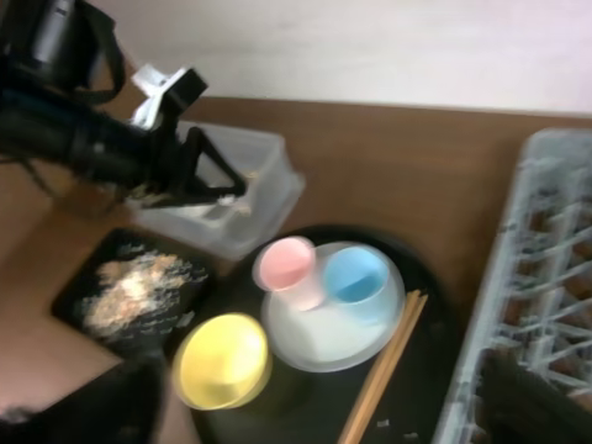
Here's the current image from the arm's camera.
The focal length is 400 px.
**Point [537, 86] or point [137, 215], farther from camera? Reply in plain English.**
For point [537, 86] versus point [137, 215], the deeper object is point [137, 215].

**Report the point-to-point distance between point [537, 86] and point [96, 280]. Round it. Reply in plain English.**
Measured point to point, point [537, 86] and point [96, 280] are 81cm apart.

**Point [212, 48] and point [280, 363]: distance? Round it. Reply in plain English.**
Between point [212, 48] and point [280, 363], the distance is 70cm.

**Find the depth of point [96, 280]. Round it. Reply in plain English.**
The distance from the camera to point [96, 280] is 74cm.

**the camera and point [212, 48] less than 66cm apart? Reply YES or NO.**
NO

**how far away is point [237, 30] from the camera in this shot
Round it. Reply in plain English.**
The camera sees point [237, 30] at a depth of 81cm.

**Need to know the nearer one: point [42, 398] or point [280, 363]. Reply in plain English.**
Depth-wise, of point [42, 398] and point [280, 363], the nearer is point [280, 363].

